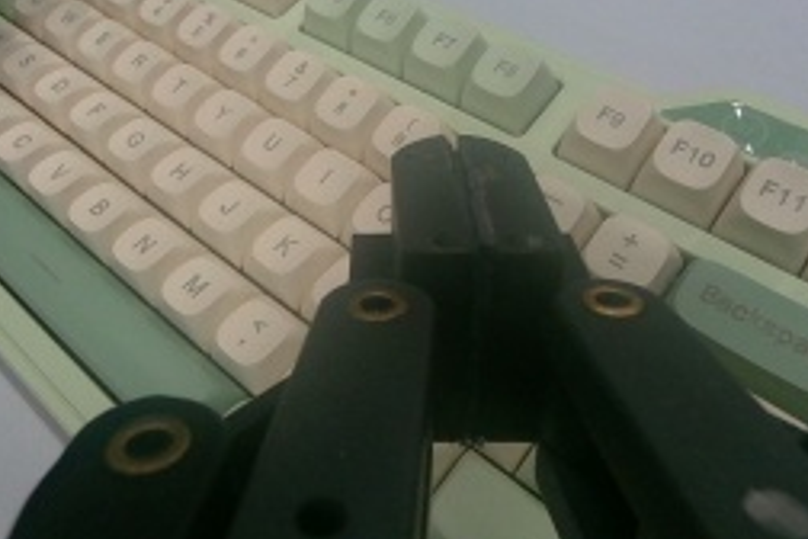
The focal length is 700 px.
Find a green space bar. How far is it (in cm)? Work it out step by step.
Location: (117, 338)
Opposite edges: (42, 322), (97, 260)
Size in pixels = √((97 - 42)² + (322 - 260)²) = 83 px
Real size ≈ 1.8 cm
Distance = focal length · real size / size in pixels = 700 · 1.8 / 83 = 15.2 cm
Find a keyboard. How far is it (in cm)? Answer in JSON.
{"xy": [107, 152], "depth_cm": 18.3}
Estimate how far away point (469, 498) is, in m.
0.119
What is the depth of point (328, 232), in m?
0.161
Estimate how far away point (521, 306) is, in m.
0.073
